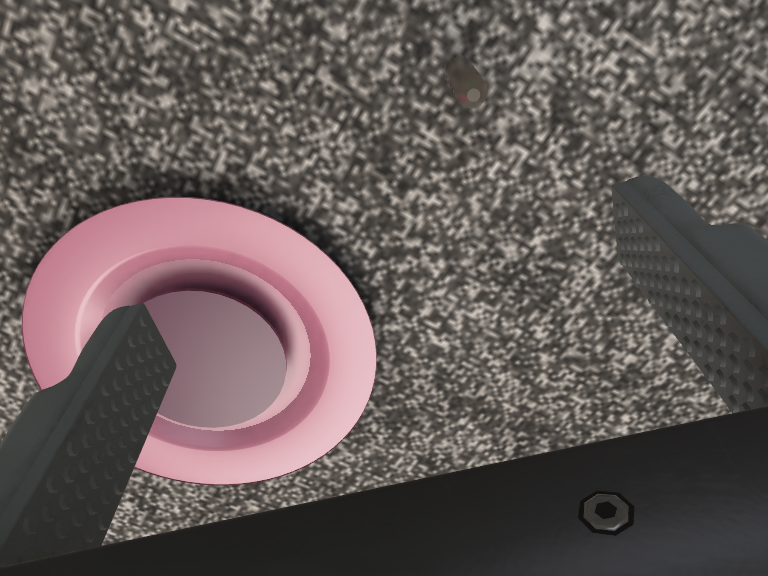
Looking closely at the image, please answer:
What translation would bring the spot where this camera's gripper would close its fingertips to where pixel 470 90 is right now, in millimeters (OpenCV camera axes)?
(54, -118, 237)

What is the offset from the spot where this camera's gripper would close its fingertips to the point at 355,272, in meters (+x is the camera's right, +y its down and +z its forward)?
(-0.023, -0.011, 0.383)

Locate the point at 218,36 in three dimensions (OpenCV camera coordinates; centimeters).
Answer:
(-11.4, -17.4, 44.3)

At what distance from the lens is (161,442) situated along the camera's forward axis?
60.4 cm

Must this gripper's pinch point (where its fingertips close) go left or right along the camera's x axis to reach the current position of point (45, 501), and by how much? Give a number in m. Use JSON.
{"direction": "left", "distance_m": 0.054}

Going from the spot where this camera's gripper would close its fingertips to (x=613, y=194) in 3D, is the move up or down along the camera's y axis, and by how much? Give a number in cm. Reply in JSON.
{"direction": "up", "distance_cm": 1.9}

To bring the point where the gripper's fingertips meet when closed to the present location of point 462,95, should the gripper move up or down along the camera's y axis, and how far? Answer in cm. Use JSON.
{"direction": "up", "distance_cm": 11.7}

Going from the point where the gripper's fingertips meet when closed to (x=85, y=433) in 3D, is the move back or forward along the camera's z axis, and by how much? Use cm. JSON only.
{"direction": "back", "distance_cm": 3.4}

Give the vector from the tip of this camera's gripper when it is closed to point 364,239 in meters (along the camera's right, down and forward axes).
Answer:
(-0.015, -0.038, 0.368)

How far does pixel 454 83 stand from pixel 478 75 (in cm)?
1.7

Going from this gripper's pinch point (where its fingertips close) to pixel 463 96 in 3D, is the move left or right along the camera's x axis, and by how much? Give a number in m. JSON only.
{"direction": "right", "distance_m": 0.050}

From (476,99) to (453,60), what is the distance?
6.8cm

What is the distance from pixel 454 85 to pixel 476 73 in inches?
0.60

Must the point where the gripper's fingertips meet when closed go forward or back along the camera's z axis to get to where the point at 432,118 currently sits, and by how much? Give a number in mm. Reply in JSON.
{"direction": "forward", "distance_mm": 320}

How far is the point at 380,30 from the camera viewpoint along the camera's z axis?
443mm

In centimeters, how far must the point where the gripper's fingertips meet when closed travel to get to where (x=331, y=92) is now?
34.2

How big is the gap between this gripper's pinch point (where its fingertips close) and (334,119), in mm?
344

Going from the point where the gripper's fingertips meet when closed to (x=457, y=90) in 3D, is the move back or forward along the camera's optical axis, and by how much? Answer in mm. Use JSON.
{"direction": "forward", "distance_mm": 244}

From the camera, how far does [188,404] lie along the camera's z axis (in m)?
0.571

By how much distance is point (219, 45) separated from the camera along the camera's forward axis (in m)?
0.446
